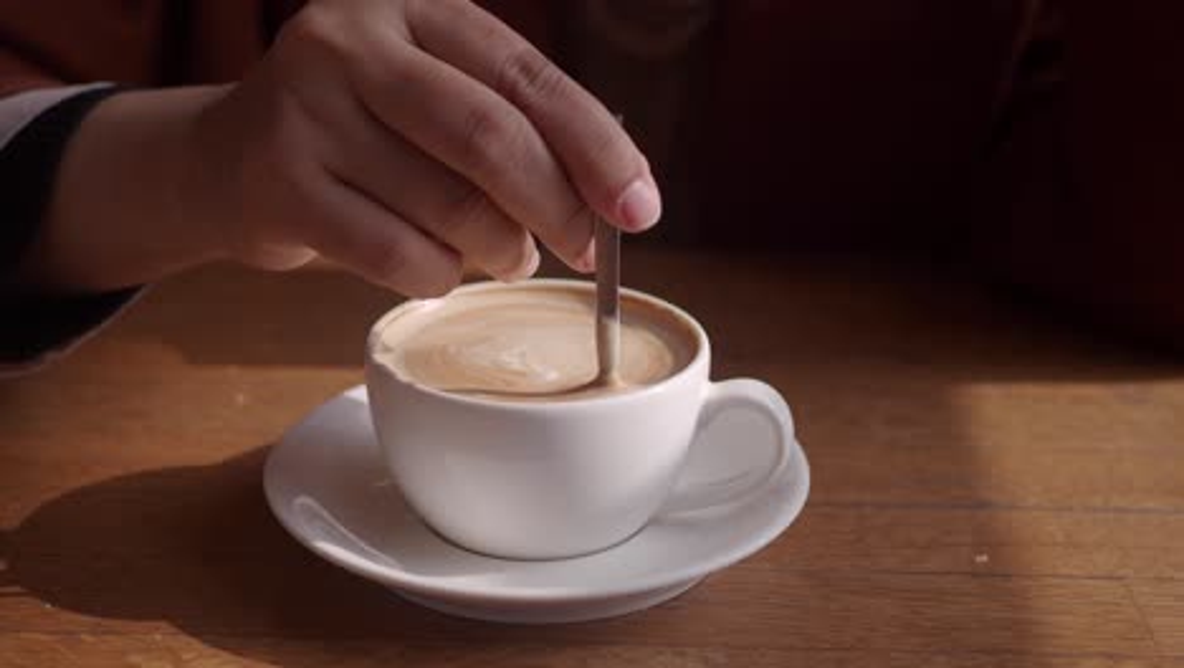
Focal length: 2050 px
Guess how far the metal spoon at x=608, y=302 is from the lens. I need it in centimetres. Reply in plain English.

Looking through the camera, the metal spoon at x=608, y=302 is about 59.5 cm away.

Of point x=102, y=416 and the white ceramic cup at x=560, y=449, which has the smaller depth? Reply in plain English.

In the depth comparison of point x=102, y=416 and the white ceramic cup at x=560, y=449, the closer one is the white ceramic cup at x=560, y=449.

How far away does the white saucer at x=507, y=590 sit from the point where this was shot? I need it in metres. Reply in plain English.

The white saucer at x=507, y=590 is at a depth of 0.537 m.

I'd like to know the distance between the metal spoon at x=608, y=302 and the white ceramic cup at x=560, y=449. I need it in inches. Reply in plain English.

The distance separating the metal spoon at x=608, y=302 and the white ceramic cup at x=560, y=449 is roughly 2.4 in.

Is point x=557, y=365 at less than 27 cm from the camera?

no

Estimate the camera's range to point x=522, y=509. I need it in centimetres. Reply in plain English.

Looking through the camera, point x=522, y=509 is about 55.9 cm away.

